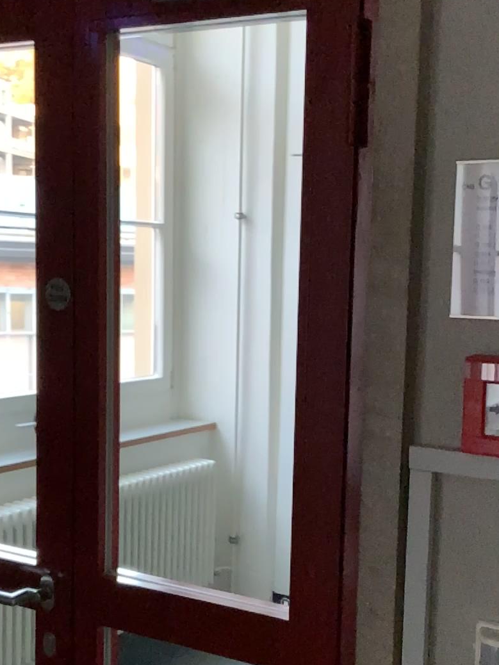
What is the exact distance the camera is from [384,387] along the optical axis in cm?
142

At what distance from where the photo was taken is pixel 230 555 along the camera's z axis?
485cm

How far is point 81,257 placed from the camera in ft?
6.00

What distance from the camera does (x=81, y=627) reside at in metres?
1.87

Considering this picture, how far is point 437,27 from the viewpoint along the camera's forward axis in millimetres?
1410

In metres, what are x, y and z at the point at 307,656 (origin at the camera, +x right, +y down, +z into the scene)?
(0.09, 0.52, 1.62)

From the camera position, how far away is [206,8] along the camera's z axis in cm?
164

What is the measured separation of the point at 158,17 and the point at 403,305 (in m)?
0.65

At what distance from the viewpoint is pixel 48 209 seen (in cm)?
186

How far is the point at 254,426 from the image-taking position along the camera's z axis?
485 centimetres

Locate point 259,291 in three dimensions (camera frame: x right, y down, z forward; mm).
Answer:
(48, -189, 4796)

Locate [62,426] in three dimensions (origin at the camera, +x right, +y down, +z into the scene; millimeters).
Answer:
(-342, 172, 1897)

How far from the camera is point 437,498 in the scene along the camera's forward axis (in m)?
1.45

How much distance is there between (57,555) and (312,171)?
0.87 meters
